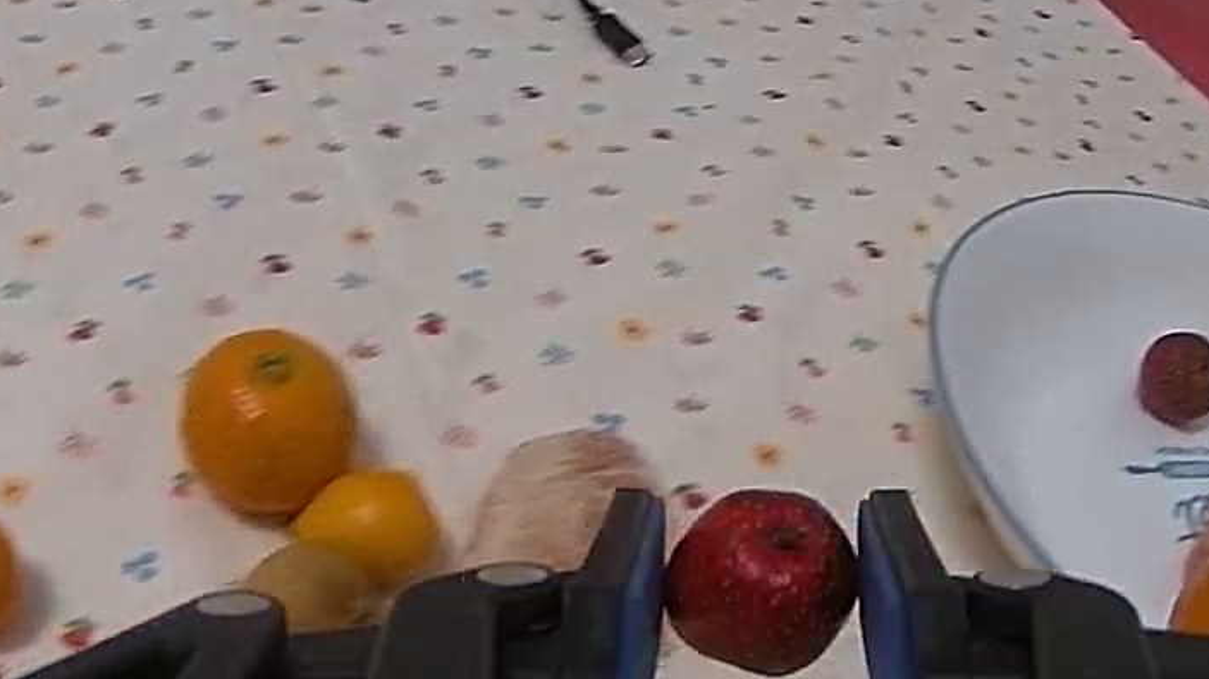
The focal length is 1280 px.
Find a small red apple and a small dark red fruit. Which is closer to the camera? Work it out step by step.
Small red apple: at (762, 580), depth ≈ 14.1 cm
Small dark red fruit: at (1180, 375), depth ≈ 34.5 cm
Compare the depths: 14.1 < 34.5
Closer: small red apple
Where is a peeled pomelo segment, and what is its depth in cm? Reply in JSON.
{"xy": [547, 487], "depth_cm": 26.6}
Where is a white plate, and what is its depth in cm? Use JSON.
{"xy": [1055, 274], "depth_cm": 36.3}
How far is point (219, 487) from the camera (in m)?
0.24
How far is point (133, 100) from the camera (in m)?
0.35
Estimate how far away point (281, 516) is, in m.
0.25
